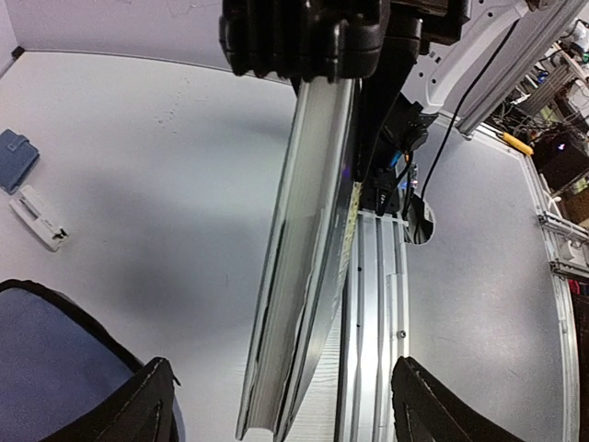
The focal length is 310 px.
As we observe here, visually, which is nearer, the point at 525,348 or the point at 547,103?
the point at 525,348

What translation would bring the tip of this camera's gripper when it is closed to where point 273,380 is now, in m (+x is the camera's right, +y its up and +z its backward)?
(-0.005, -0.003, -0.001)

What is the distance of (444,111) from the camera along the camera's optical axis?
24.23 inches

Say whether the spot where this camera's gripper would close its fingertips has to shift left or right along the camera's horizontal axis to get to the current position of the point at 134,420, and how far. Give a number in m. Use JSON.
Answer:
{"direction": "left", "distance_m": 0.039}

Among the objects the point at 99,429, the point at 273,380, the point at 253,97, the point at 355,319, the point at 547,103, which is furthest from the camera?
the point at 547,103

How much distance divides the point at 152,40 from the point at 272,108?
0.28 m

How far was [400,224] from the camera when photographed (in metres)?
0.46

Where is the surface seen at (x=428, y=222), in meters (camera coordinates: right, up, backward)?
(0.228, -0.011, -0.470)

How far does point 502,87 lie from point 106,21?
0.80 m

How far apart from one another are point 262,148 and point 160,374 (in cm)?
41.7

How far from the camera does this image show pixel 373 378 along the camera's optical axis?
0.34 meters

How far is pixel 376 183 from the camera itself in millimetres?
459

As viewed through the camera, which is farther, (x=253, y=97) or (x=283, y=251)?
(x=253, y=97)

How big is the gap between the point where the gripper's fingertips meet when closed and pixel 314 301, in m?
0.03

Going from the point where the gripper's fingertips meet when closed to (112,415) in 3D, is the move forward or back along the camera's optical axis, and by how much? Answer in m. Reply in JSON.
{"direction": "back", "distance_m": 0.038}

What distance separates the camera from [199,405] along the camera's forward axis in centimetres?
29.3

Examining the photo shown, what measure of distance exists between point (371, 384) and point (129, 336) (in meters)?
0.29

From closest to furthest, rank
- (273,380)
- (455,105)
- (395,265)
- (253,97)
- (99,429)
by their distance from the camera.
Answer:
1. (99,429)
2. (273,380)
3. (395,265)
4. (253,97)
5. (455,105)

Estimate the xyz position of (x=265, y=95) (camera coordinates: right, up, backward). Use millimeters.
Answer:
(-37, 212, -528)

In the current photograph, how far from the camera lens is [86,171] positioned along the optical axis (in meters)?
0.38

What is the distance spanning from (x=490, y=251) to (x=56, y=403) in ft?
2.15

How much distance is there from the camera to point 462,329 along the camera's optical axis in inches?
15.74

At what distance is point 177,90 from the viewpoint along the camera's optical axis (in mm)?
486

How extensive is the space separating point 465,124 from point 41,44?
3.187ft

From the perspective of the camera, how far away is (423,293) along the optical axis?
412 millimetres

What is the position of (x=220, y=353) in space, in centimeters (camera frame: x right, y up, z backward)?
(-7.5, -15.6, -32.6)

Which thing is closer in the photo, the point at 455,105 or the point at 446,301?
the point at 446,301
